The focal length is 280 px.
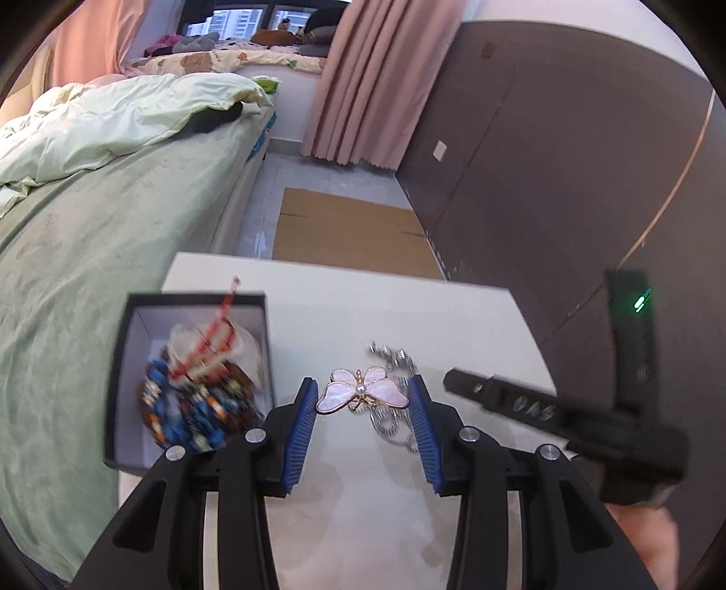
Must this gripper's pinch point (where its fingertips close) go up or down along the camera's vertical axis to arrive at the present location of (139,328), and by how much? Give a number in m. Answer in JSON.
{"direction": "up", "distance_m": 0.022}

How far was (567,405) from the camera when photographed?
9.5 centimetres

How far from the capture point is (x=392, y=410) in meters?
0.22

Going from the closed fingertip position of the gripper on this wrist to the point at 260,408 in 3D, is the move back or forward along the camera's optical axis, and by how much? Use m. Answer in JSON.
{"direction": "forward", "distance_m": 0.047}

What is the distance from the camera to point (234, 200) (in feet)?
2.11

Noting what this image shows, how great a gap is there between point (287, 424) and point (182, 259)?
0.826 feet

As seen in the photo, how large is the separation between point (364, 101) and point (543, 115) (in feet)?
3.14

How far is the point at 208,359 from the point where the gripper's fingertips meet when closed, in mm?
111

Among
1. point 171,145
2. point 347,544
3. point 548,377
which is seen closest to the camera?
point 347,544

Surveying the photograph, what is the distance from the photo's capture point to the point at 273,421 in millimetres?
84

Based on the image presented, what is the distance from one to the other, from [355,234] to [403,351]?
37.36 inches

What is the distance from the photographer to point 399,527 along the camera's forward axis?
0.16 metres

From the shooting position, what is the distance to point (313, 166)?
147.1cm

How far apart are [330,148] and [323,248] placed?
2.575 ft

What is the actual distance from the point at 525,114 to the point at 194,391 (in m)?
1.11

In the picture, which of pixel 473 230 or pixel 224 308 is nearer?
pixel 224 308

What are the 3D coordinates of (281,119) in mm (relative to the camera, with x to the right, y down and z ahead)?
(-475, -1121, 1301)

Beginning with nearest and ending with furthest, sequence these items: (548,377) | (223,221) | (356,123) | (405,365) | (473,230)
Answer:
(405,365) < (548,377) < (223,221) < (473,230) < (356,123)

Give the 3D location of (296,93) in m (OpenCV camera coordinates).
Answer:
(-0.375, -1.221, 1.186)

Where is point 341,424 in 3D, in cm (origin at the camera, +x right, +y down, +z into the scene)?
(-1.6, 8.8, 20.3)

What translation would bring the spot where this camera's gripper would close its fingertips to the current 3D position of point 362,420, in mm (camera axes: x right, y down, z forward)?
(0, 52, 79)

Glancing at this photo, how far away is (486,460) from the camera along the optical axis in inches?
2.46

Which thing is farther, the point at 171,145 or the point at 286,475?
the point at 171,145

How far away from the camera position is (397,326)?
0.927 feet

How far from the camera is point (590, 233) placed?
0.51 meters

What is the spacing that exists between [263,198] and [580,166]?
1223 mm

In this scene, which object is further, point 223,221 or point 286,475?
point 223,221
